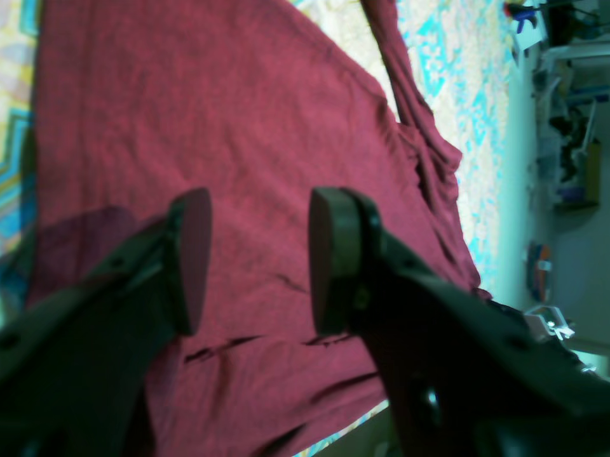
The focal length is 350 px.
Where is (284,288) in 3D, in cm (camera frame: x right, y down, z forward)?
(-1.4, 4.0, 23.2)

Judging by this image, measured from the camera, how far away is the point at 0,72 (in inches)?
4.40

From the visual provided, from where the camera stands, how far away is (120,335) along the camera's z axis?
2.86 inches

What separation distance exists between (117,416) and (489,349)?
0.077 m

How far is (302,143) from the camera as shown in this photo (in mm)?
247

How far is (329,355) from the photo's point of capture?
0.259 meters

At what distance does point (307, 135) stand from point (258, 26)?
77 millimetres

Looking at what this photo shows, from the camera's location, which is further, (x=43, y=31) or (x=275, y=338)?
(x=275, y=338)

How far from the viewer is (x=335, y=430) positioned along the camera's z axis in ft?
0.887

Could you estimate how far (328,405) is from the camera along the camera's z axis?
0.253m

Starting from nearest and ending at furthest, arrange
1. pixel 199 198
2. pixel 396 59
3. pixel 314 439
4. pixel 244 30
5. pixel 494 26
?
pixel 199 198 < pixel 244 30 < pixel 314 439 < pixel 396 59 < pixel 494 26

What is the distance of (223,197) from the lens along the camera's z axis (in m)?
0.193

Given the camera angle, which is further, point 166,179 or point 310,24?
point 310,24

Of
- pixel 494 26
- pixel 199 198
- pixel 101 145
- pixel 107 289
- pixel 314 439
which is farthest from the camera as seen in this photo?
pixel 494 26

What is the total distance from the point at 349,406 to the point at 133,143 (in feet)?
0.820

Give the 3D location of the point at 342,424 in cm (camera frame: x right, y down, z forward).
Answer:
(2.9, 15.8, 27.8)

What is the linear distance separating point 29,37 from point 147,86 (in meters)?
0.047

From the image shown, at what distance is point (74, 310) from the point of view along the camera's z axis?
0.061 m

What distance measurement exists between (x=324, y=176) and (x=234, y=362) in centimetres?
14.9

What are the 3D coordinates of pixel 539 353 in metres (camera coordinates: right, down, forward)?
(0.038, 0.021, 0.060)

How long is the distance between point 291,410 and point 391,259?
0.586 feet

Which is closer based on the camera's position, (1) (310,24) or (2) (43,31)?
(2) (43,31)

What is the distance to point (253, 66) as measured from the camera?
21.0 centimetres
